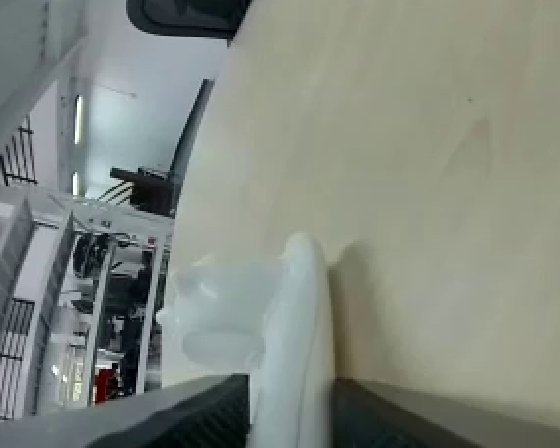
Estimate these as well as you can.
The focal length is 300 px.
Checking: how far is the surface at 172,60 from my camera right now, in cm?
~414.2 centimetres.
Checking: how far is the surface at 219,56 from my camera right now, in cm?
~425.8 centimetres.
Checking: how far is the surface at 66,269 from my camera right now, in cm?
~212.6 centimetres.
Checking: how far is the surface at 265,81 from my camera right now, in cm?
~28.2 centimetres.
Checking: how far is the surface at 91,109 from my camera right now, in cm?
~439.3 centimetres.
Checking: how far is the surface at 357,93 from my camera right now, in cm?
~13.3 centimetres.
